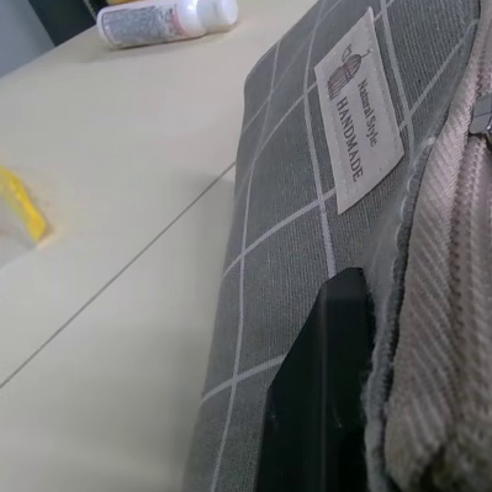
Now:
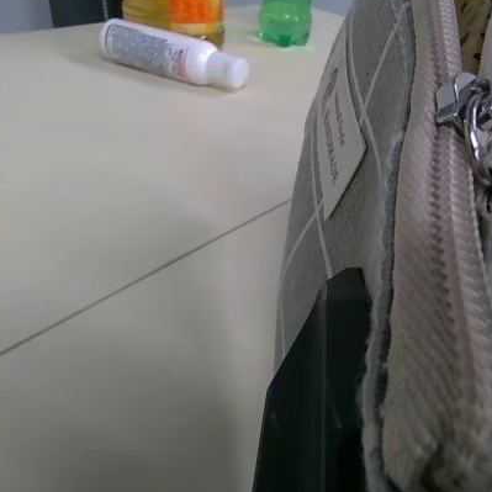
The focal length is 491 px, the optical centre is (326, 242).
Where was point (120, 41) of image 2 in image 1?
[116, 25]
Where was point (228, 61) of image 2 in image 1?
[215, 0]
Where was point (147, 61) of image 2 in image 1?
[146, 33]
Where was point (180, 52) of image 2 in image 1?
[170, 11]
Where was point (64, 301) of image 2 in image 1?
[149, 229]
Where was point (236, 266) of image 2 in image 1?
hidden
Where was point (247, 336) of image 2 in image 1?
hidden
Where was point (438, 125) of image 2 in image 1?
on the gripper
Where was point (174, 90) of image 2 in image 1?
[178, 49]
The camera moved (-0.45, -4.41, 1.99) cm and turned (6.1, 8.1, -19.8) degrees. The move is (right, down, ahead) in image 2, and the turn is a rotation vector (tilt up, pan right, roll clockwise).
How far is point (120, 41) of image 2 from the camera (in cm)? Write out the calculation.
In image 1: (116, 25)
Lens distortion: small
Corrected for the turn = (116, 25) rotated by (-6.1, -8.1, 19.8) degrees = (123, 3)
Shift in y = 3 - 41 = -38 px
Pixels from centre = 3 - 242 = -239 px
Depth = (focal length * move down - pixels from centre * move ahead) / shift = (491 * (-4.41) - (-239) * 1.99) / (-38) = (-2165.31 - (-475.61)) / (-38) = -1689.7 / (-38) = 44.5 cm
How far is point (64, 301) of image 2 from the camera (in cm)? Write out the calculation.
In image 1: (149, 229)
Lens distortion: small
Corrected for the turn = (149, 229) rotated by (-6.1, -8.1, 19.8) degrees = (75, 206)
Shift in y = 206 - 301 = -95 px
Pixels from centre = 206 - 242 = -36 px
Depth = (focal length * move down - pixels from centre * move ahead) / shift = (491 * (-4.41) - (-36) * 1.99) / (-95) = (-2165.31 - (-71.64)) / (-95) = -2093.67 / (-95) = 22.0 cm
